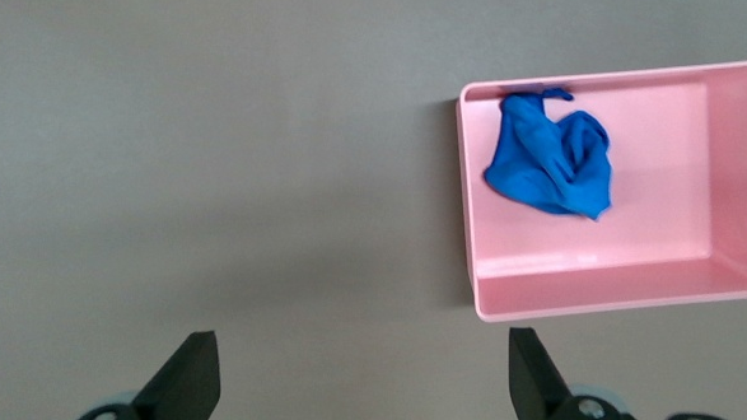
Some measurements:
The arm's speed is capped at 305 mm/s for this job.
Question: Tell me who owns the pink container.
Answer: Can't tell from the photo.

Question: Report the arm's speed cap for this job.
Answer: The arm's speed is capped at 305 mm/s.

Question: find the forward offset of the blue cloth trash @ (552, 158) from the fingertips along the approach axis
Answer in cm. No need to be exact. Number only.
Answer: 36

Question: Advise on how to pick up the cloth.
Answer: Pinch a raised fold of the fabric and lift it slowly so that it doesn't slip or snag.

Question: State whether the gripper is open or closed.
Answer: The gripper is open.

